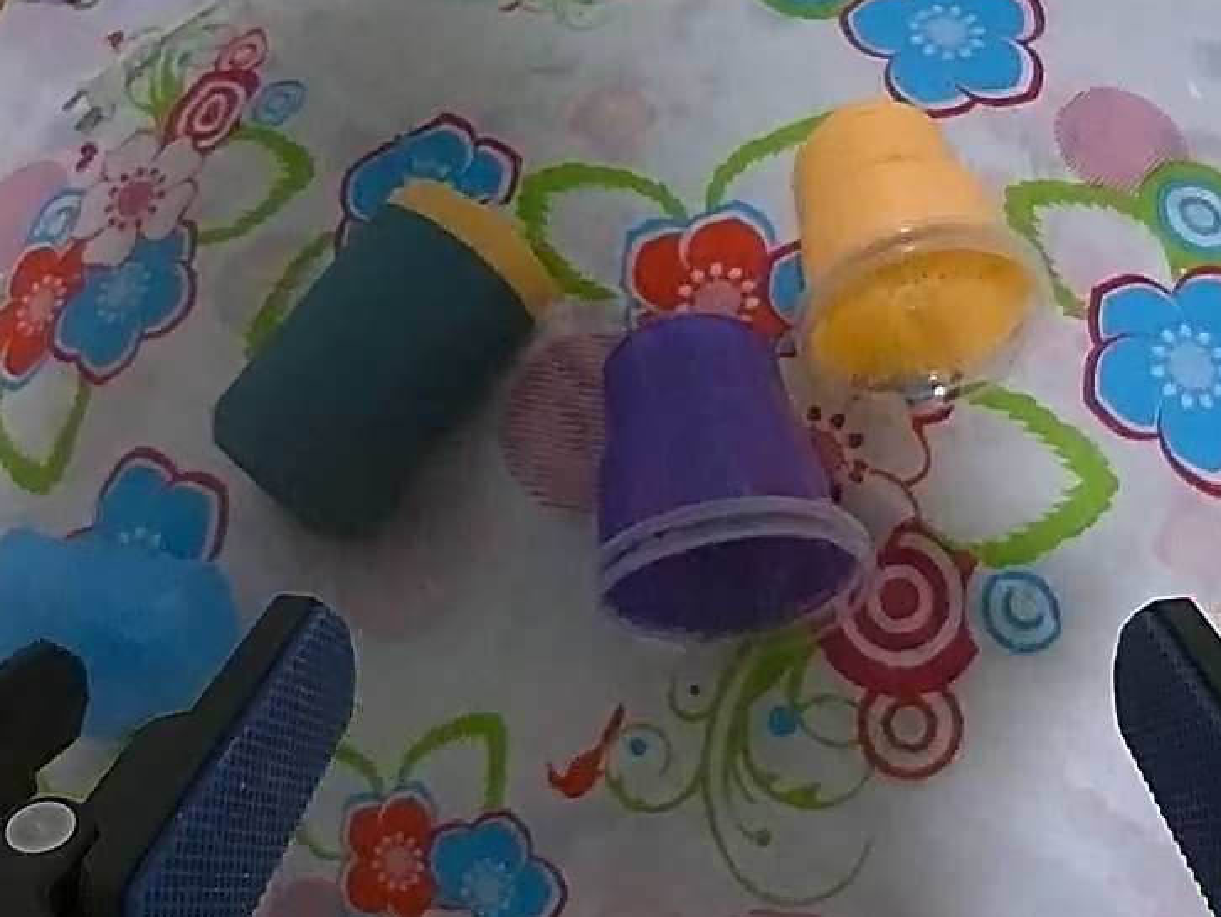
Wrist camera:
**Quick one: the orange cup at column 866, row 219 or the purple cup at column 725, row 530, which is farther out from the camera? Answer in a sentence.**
The orange cup is farther.

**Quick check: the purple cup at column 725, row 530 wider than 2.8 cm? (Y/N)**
Y

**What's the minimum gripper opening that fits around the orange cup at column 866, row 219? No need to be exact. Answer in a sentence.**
That'd be about 6 cm.

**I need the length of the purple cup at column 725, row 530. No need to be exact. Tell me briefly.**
Estimated 9 cm.

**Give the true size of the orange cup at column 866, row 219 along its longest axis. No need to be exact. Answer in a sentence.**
I'd guess 9 cm.

